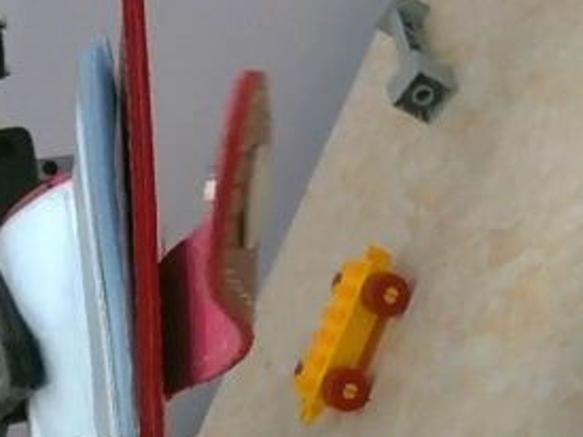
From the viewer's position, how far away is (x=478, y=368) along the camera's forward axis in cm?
48.7

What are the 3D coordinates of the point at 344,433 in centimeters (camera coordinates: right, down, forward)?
(3.3, 13.6, 57.7)

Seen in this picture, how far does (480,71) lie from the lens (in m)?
0.635

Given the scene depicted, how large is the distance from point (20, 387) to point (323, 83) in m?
0.667

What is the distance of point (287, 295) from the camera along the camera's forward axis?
75.9 centimetres

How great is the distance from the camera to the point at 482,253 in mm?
531

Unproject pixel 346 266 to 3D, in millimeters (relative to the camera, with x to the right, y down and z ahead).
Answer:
(34, 32, 604)

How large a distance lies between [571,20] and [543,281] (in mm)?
171

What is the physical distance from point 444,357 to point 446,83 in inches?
8.39

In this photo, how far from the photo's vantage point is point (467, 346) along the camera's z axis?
1.654 ft

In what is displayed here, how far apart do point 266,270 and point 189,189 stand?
0.101 m

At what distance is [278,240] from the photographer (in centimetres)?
85.5

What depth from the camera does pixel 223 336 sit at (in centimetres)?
13.5

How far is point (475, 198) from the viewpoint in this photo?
56.4 centimetres

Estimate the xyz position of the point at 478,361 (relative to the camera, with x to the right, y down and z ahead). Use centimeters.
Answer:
(9.6, 7.6, 49.0)

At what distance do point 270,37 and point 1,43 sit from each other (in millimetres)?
528

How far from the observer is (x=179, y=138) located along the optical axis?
83.5 cm

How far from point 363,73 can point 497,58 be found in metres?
0.214
